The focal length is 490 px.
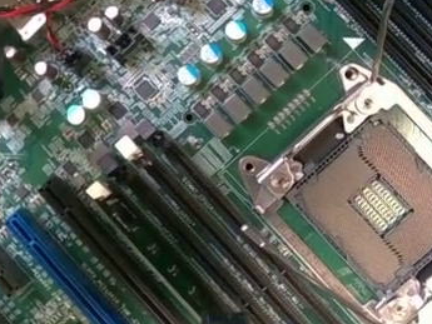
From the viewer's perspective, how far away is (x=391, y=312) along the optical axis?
0.203 metres

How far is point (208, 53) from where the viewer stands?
0.649 ft

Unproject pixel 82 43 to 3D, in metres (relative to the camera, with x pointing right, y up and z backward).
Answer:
(-0.058, 0.051, -0.208)

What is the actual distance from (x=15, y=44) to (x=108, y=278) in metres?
0.109

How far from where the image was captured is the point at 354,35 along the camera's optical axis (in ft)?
0.669

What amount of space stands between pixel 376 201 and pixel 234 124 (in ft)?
0.217

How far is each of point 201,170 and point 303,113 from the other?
0.159 ft

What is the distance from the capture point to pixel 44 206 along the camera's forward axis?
21.3cm

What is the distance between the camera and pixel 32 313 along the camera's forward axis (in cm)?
21.5

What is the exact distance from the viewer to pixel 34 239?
202mm

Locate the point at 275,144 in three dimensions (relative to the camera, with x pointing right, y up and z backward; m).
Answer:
(0.024, 0.008, -0.208)

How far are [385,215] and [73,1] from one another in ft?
0.515

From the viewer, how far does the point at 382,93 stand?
202 mm

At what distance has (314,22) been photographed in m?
0.204

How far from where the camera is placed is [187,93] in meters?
0.207

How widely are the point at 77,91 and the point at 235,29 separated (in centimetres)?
7.2

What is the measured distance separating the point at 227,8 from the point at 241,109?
4.4cm

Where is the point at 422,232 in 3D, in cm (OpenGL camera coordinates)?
(8.3, -2.8, -20.6)
